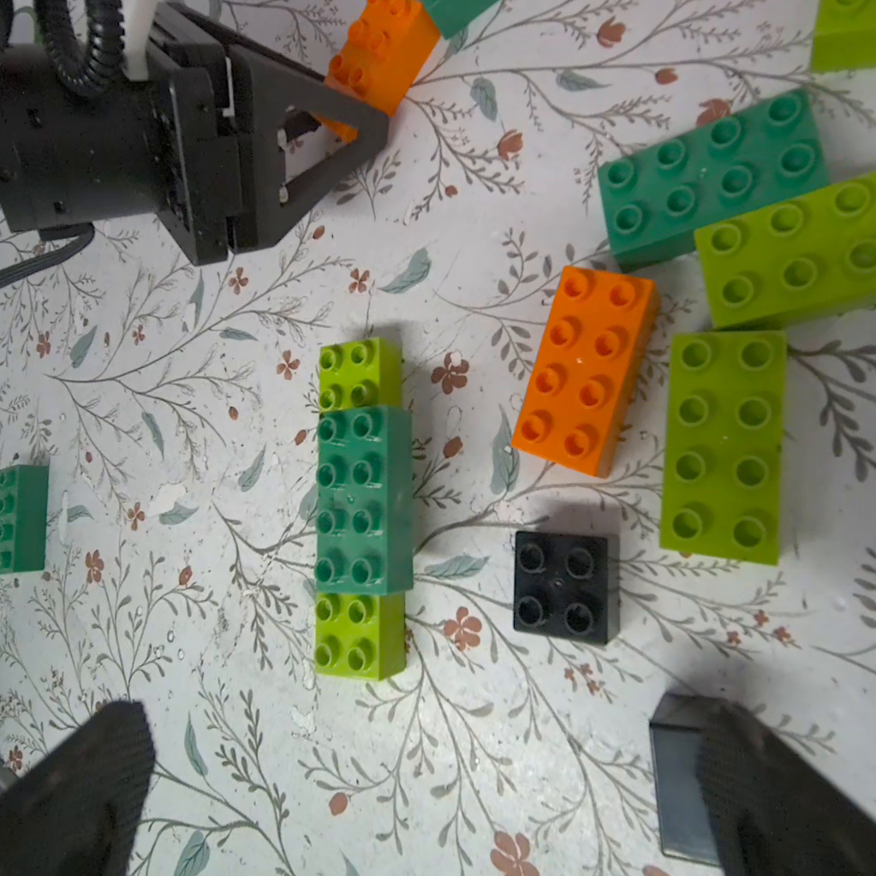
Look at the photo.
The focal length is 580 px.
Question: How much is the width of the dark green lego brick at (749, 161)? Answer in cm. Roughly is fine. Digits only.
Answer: 3

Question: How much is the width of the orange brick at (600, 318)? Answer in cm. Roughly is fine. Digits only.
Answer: 3

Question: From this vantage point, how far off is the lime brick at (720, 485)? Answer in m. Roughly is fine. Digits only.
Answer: 0.17

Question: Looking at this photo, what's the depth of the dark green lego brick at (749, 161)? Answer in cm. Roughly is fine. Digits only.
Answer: 18

